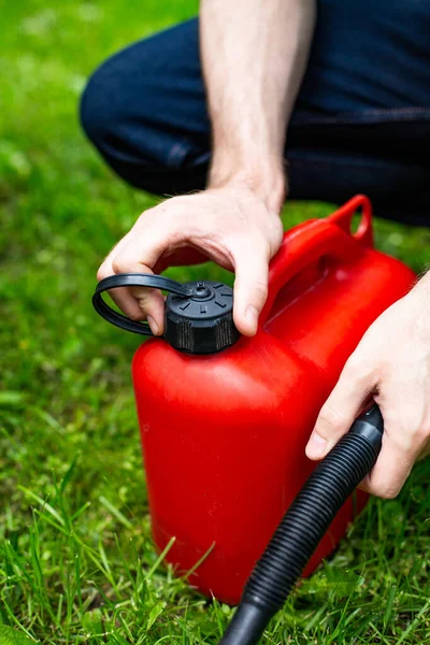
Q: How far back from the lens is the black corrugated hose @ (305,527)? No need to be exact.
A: Roughly 700 mm from the viewpoint.
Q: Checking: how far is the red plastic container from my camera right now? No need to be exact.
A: It's about 751 mm away.
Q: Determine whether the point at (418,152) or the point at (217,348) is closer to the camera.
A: The point at (217,348) is closest.
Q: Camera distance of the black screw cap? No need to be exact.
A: The depth is 748 mm.
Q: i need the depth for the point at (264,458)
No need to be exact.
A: Depth: 773 mm.
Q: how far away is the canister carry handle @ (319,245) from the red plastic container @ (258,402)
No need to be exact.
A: They're about 156 mm apart.
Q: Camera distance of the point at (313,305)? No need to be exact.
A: Looks like 855 mm.
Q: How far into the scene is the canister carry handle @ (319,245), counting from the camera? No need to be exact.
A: The depth is 845 mm.
